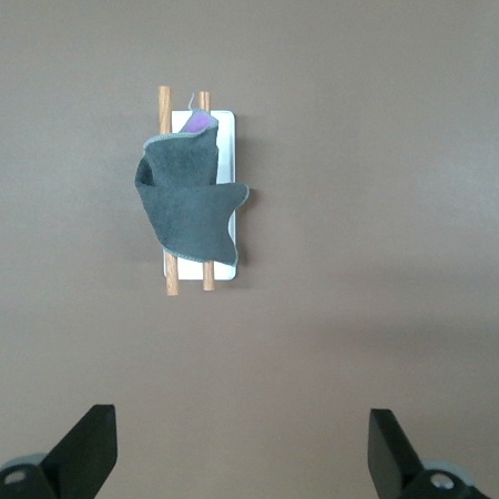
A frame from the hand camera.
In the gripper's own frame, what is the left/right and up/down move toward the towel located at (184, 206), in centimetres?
Shift 8.8 centimetres to the left and 10.6 centimetres up.
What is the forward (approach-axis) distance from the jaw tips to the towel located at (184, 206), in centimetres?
33.5 centimetres forward.
